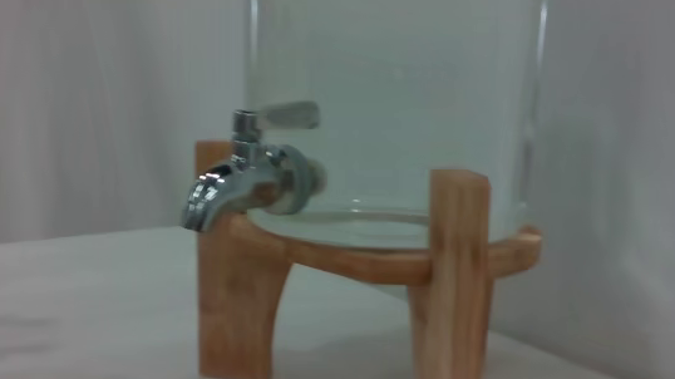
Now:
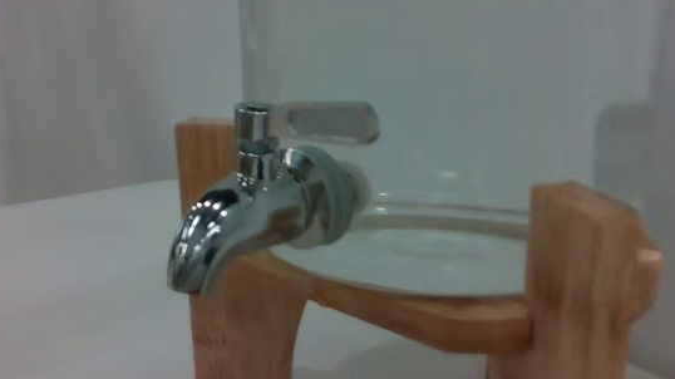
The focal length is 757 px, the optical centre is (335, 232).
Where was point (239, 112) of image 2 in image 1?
[236, 114]
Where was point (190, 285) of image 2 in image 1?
[196, 224]
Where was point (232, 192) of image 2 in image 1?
[228, 167]
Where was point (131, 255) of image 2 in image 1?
[152, 276]
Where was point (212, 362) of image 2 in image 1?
[212, 326]
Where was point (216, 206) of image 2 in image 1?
[216, 176]
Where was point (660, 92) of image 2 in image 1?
[565, 136]
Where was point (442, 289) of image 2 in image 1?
[371, 243]
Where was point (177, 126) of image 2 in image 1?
[196, 143]
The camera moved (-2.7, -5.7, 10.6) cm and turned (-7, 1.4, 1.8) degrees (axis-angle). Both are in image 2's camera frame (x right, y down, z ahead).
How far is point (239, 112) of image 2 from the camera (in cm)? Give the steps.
Match in image 1: (236, 114)
Lens distortion: small
Corrected for the turn = (236, 114) rotated by (7, -1.4, -1.8) degrees = (209, 20)
Parallax in y = 20 - 112 = -92 px
Pixels from centre = 20 - 232 = -212 px
Depth = (focal length · move down - pixels from centre · move ahead) / parallax = (757 · (-5.7) - (-212) · 10.6) / (-92) = (-4314.9 - (-2247.2)) / (-92) = -2067.7 / (-92) = 22.5 cm
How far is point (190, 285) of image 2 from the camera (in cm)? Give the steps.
Match in image 1: (196, 224)
Lens distortion: small
Corrected for the turn = (196, 224) rotated by (7, -1.4, -1.8) degrees = (174, 135)
Parallax in y = 135 - 285 = -150 px
Pixels from centre = 135 - 232 = -97 px
Depth = (focal length · move down - pixels from centre · move ahead) / parallax = (757 · (-5.7) - (-97) · 10.6) / (-150) = (-4314.9 - (-1028.2)) / (-150) = -3286.7 / (-150) = 21.9 cm
